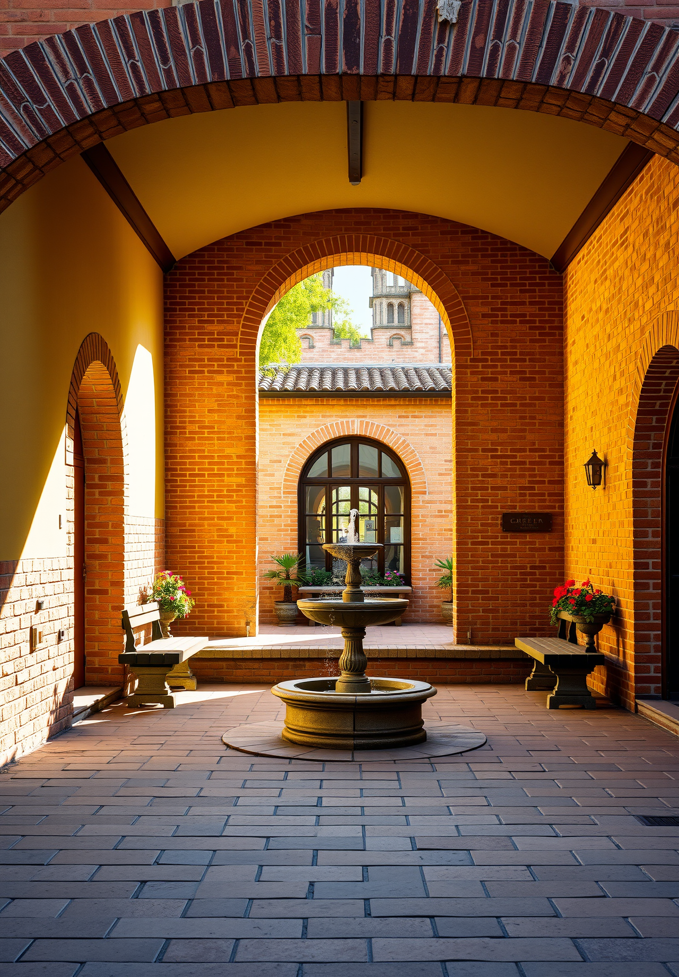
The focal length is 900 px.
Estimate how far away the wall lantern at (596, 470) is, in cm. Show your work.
Edges: (595, 450), (588, 485)
True size: about 32.1 cm
Size in pixels = sqrt((595 - 588)^2 + (485 - 450)^2) = 36 px
Distance = focal length * true size / size in pixels = 900 * 32.1 / 36 = 802.5 cm
